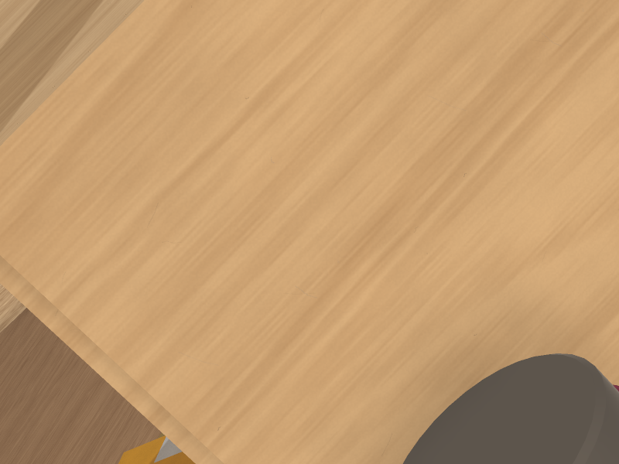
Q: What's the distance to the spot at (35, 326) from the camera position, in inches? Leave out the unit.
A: 168.2
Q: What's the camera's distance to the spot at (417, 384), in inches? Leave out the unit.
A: 24.2
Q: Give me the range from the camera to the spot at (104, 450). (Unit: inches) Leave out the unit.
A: 139.9
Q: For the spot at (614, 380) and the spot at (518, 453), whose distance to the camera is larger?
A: spot at (614, 380)
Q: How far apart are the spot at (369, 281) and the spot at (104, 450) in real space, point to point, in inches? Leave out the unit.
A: 118.0
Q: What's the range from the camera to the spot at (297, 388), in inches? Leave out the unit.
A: 23.8
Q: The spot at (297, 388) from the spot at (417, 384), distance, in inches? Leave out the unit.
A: 1.5
